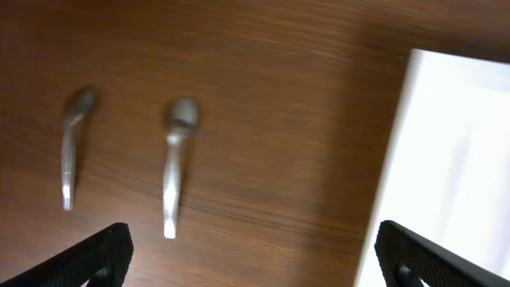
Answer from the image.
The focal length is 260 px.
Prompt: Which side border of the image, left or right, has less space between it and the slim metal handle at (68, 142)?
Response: Left

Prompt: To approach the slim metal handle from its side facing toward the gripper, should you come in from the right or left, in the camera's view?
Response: Right

